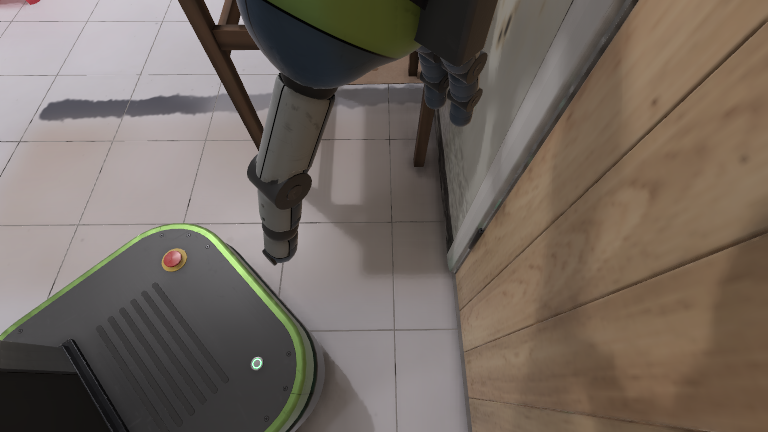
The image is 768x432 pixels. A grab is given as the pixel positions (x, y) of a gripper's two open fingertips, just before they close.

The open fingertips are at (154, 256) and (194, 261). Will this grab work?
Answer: Yes

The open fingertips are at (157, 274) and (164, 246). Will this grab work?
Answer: No

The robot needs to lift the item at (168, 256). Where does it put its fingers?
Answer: [[163, 271], [184, 247]]

